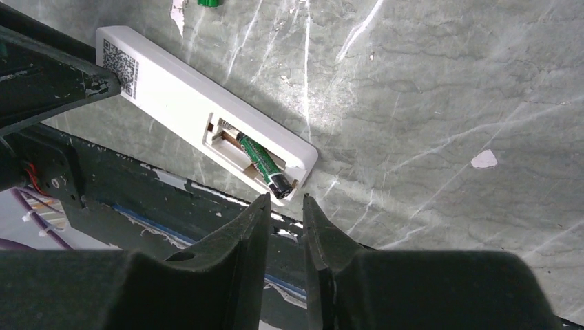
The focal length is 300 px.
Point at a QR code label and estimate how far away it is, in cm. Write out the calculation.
Location: (120, 63)
Edge pixels: (103, 42), (135, 83)
Size in the image = sqrt((135 - 103)**2 + (83 - 42)**2) = 52 px
Actual size ~ 3.0 cm
Distance = focal length * actual size / size in the image = 300 * 3.0 / 52 = 17.3 cm
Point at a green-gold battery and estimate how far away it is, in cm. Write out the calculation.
Location: (274, 178)
Edge pixels: (242, 132), (286, 195)
Size in the image = sqrt((286 - 242)**2 + (195 - 132)**2) = 77 px
Actual size ~ 4.2 cm
Distance = focal length * actual size / size in the image = 300 * 4.2 / 77 = 16.4 cm
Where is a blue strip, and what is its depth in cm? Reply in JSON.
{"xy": [122, 210], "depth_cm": 28.0}
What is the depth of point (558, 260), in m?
0.14
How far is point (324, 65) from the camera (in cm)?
14.6
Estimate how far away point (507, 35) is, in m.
0.11
